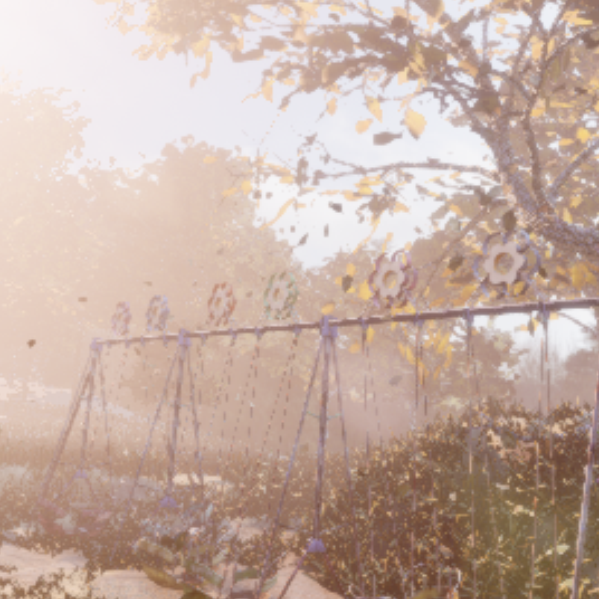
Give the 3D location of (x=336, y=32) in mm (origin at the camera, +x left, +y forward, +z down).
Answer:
(-1271, 26569, -10053)

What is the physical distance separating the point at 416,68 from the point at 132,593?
1571 centimetres

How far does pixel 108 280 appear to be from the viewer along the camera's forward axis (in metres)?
61.3

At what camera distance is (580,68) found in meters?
50.7

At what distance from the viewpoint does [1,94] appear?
2879 inches

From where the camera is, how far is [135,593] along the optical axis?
1648 cm

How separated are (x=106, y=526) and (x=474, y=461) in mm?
12428

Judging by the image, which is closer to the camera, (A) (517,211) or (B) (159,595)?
(B) (159,595)

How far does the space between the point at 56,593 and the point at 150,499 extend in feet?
44.4

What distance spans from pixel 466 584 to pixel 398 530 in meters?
2.93

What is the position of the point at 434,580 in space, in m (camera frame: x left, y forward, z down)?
(-3.32, 18.81, 7.05)

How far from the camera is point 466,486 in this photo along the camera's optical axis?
19.6 m

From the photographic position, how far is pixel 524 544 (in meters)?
18.4

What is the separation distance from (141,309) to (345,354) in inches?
710

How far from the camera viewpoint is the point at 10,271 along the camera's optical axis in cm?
7125

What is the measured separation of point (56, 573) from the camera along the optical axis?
16839 millimetres

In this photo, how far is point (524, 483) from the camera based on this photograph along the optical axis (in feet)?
61.0

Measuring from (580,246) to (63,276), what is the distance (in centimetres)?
6259

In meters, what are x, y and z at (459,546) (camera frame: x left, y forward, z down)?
(-3.81, 18.18, 5.99)
